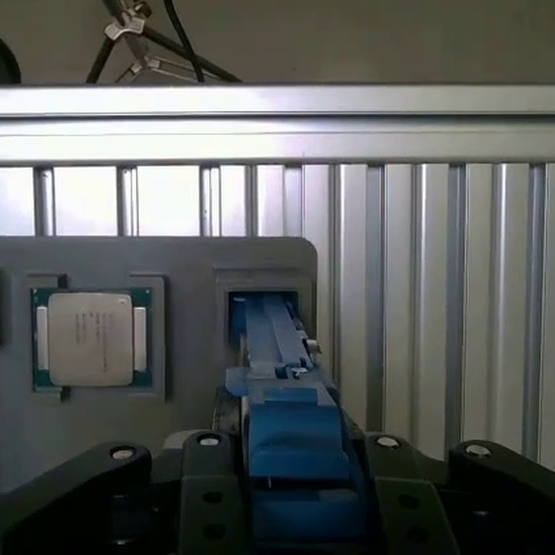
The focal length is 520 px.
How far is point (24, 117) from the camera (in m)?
0.249
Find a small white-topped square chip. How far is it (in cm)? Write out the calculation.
Location: (92, 325)
Edge pixels: (89, 293), (92, 387)
Span in pixels = √((92 − 89)² + (387 − 293)²) = 94 px
Physical span ≈ 4.2 cm
Depth = focal length × physical span ÷ span in pixels = 520 × 4.2 ÷ 94 = 23.2 cm
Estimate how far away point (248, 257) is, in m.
0.240
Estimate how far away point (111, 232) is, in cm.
24.8
